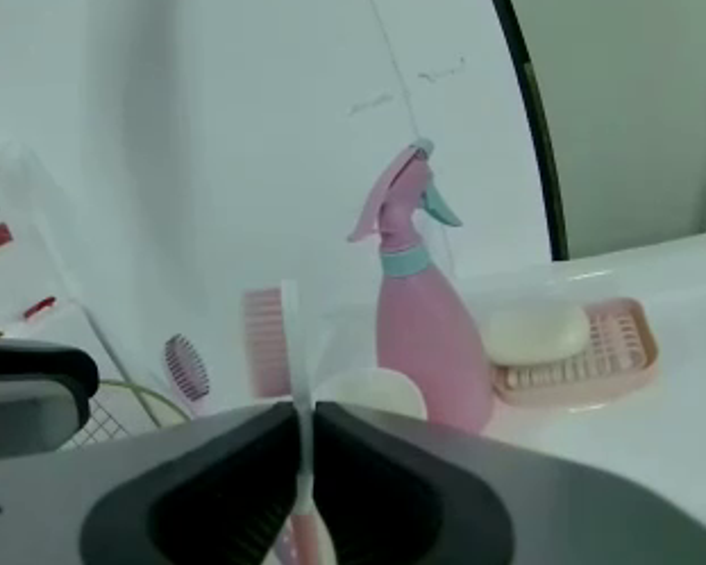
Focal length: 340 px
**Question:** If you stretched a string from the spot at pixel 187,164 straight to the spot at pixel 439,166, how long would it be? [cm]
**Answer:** 33.1 centimetres

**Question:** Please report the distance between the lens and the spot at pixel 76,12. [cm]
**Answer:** 34.3 centimetres

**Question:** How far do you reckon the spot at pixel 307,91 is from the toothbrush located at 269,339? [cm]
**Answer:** 29.0 centimetres

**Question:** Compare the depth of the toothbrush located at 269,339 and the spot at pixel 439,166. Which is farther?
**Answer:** the spot at pixel 439,166

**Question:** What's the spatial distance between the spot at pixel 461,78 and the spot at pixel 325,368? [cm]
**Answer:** 31.3 centimetres

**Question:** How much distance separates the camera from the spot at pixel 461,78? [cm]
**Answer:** 25.7 centimetres

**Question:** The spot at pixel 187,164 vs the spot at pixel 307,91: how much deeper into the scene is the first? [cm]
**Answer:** 10.6 centimetres

